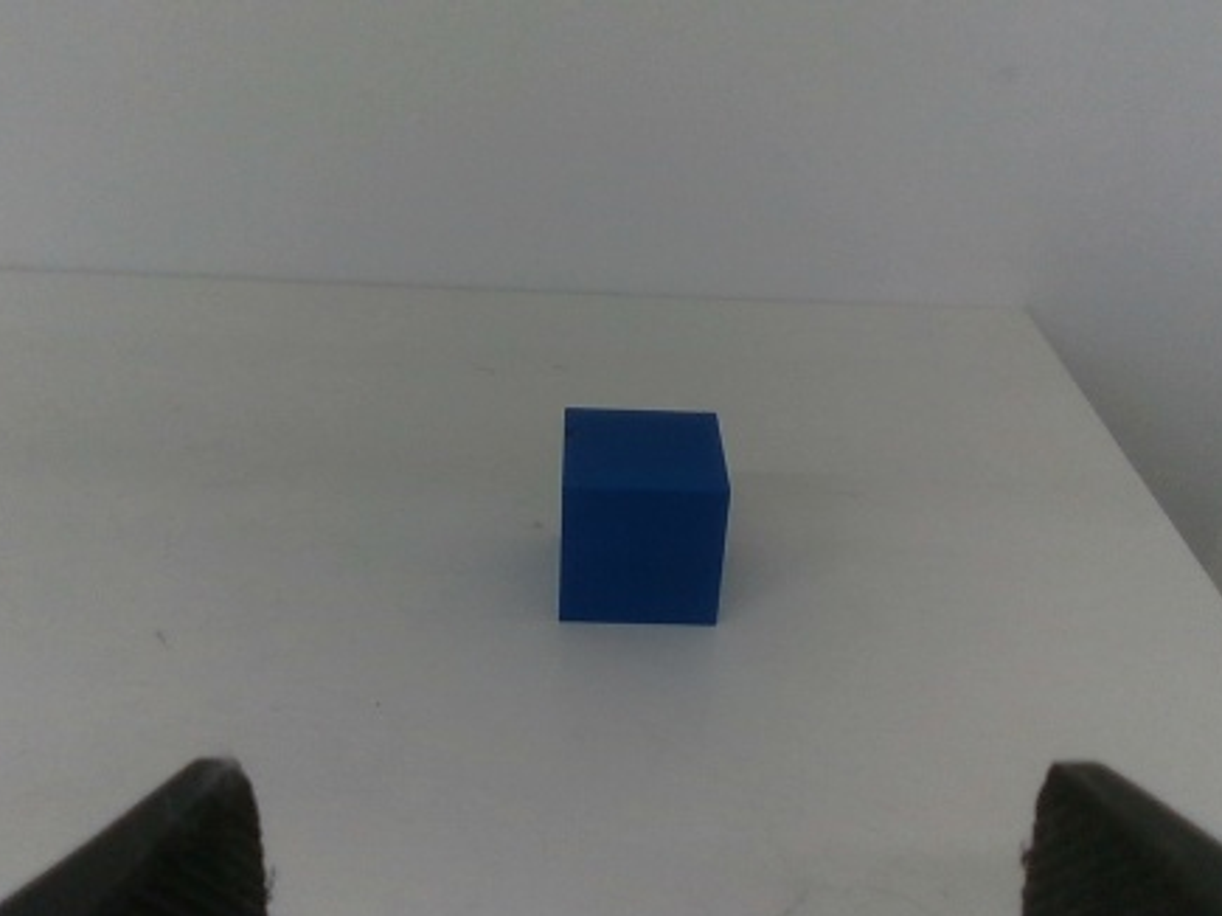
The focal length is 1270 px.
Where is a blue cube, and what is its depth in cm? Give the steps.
Location: (644, 518)
Edges: (642, 621), (647, 410)
Size in the image = √((647 − 642)² + (621 − 410)²) = 211 px
Real size ≈ 6.8 cm
Depth = focal length × real size ÷ size in the image = 1270 × 6.8 ÷ 211 = 40.9 cm
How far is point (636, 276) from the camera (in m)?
0.641
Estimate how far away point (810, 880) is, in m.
0.314
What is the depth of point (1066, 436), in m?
0.525
